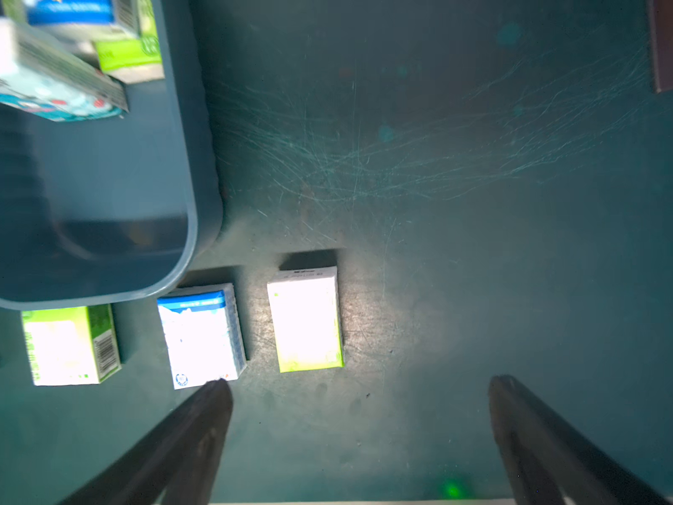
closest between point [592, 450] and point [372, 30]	point [592, 450]
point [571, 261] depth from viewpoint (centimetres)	24
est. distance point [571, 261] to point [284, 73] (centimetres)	29
